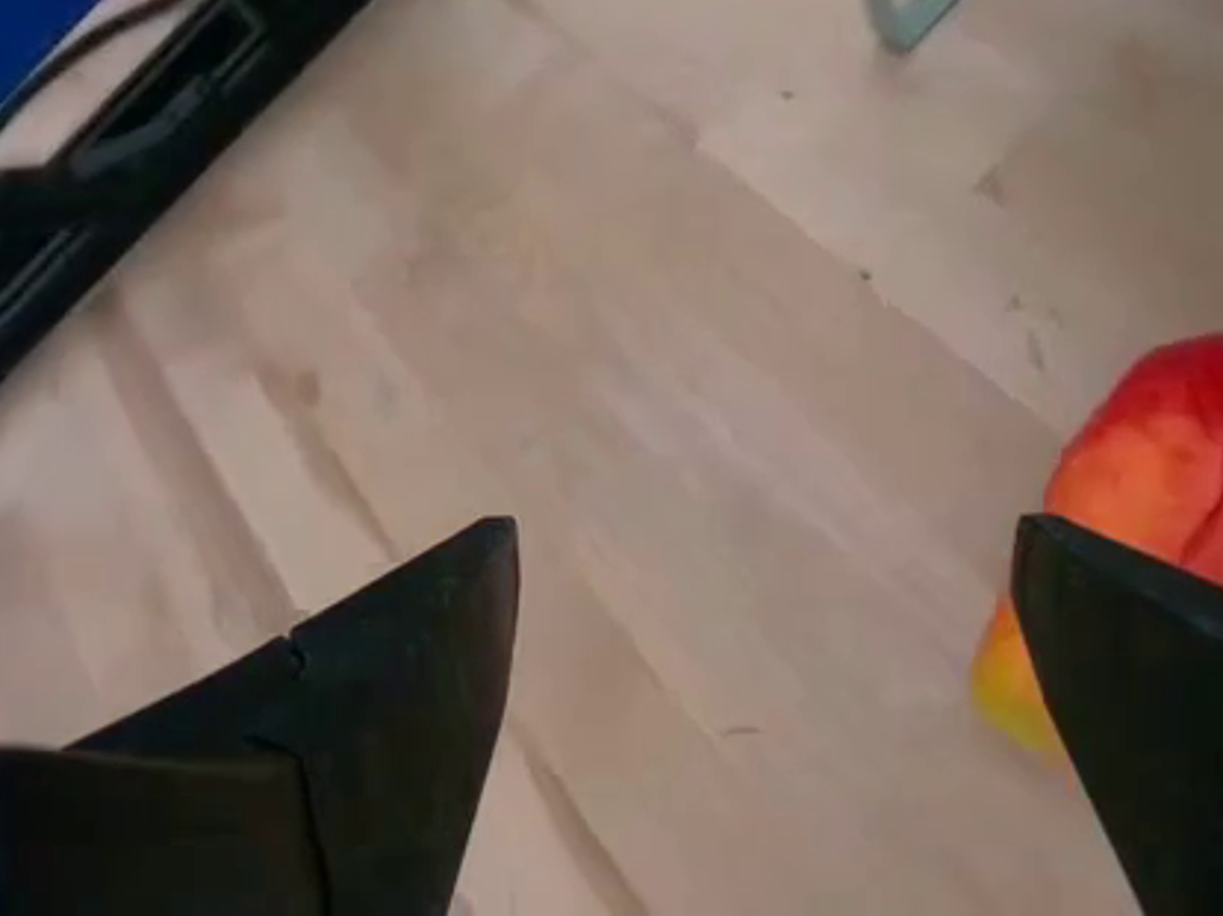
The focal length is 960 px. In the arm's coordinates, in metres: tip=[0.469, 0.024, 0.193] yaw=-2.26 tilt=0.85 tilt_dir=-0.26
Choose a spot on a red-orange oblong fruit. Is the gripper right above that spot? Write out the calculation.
Red-orange oblong fruit: at (1200, 455)
Going straight down, the gripper lands at: (977, 678)
Gap right in the picture ≈ 0.059 m
Gap up in the picture ≈ 0.047 m
Picture right, in the arm's axes = (cos(yaw), sin(yaw)) = (cos(-2.26), sin(-2.26)) = (-0.636, -0.772)
Picture up, in the arm's axes = (-sin(yaw), cos(yaw)) = (0.772, -0.636)
Move = gap right · picture right + gap up · picture up = 0.059 · (-0.636, -0.772) + 0.047 · (0.772, -0.636) = (-0.001, -0.075) m
New position = tip + move = (0.469, 0.024) + (-0.001, -0.075) = (0.468, -0.051) m
Distance to move = √((-0.001)² + (-0.075)²) = 0.075 m
Lined up (within 0.02 m)? 0.075 ≥ 0.02, so no
